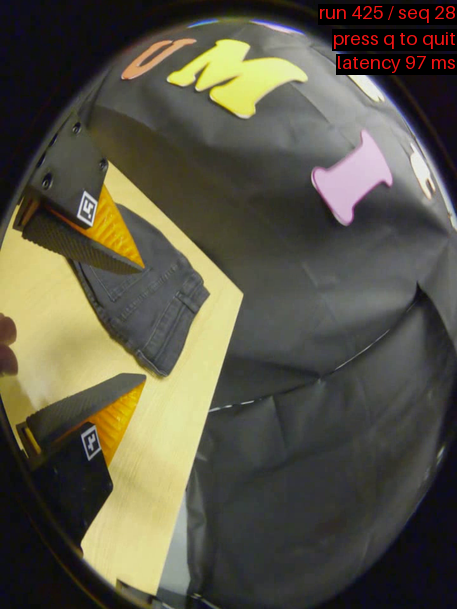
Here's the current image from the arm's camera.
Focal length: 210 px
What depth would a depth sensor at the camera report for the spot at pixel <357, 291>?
19.3 inches
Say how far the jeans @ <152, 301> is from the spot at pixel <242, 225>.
13.6 inches
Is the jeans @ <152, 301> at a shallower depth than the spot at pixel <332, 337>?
yes
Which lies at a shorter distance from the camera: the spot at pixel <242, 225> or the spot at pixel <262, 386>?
the spot at pixel <242, 225>
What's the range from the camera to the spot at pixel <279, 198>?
17.1 inches
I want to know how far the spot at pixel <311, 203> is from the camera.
16.6 inches
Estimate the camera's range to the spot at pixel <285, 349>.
23.2 inches
